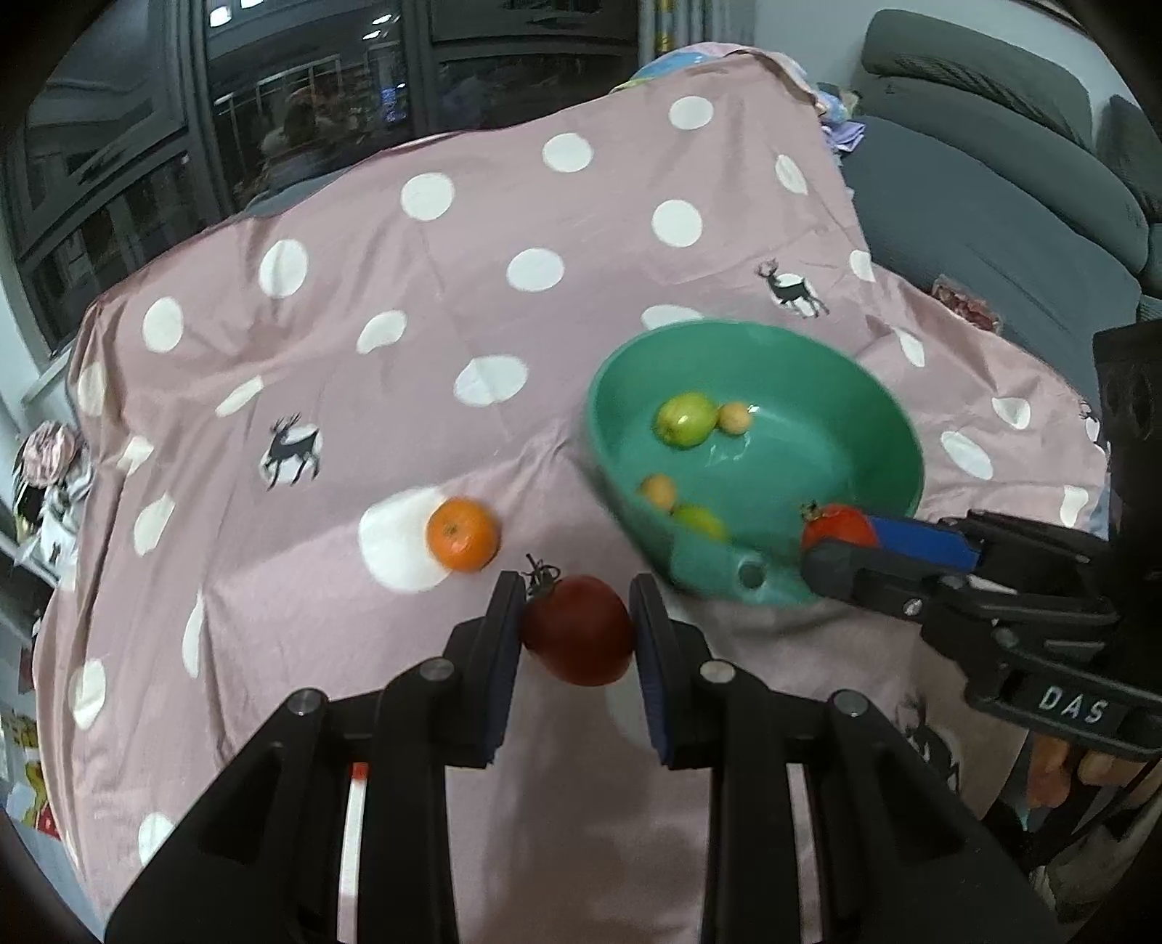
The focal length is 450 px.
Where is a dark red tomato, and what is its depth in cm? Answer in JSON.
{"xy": [579, 630], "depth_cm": 10.2}
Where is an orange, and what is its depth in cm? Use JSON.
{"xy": [464, 534], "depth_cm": 24.7}
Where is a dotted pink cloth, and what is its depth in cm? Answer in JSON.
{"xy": [304, 406], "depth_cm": 39.2}
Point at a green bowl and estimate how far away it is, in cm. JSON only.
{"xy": [756, 581], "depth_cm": 17.5}
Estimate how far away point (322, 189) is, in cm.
40.6
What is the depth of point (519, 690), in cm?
21.3
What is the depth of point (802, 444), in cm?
31.7
